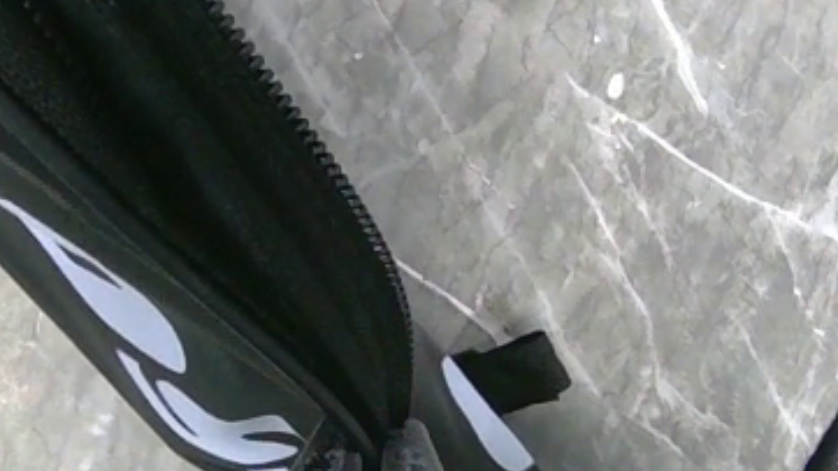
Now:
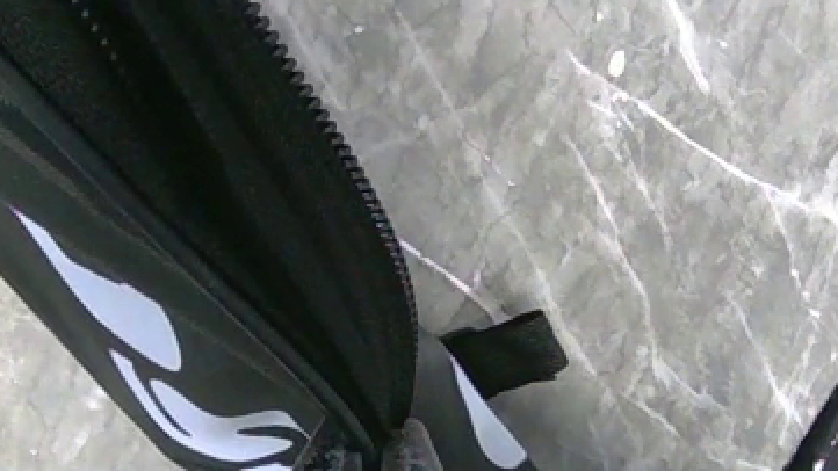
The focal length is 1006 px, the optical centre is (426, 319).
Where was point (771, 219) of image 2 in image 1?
[773, 238]
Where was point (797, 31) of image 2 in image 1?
[794, 51]
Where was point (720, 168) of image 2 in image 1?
[721, 188]
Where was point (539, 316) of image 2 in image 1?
[541, 337]
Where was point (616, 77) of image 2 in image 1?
[614, 99]
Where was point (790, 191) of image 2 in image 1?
[791, 210]
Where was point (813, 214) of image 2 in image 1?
[815, 233]
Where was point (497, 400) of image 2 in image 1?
[503, 418]
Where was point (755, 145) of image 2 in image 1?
[755, 164]
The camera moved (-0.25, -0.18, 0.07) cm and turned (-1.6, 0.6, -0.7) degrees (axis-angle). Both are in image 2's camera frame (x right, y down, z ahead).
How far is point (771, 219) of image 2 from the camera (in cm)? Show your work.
In image 1: (773, 238)
Lens distortion: small
Corrected for the turn = (773, 238) rotated by (1.6, -0.6, 0.7) degrees = (763, 214)
Parallax in x = 763 - 771 = -8 px, too small to triangulate
Estimated depth ~ 33.5 cm
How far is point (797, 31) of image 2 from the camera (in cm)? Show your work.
In image 1: (794, 51)
Lens distortion: small
Corrected for the turn = (794, 51) rotated by (1.6, -0.6, 0.7) degrees = (788, 26)
Parallax in x = 788 - 797 = -9 px, too small to triangulate
Estimated depth ~ 32.7 cm
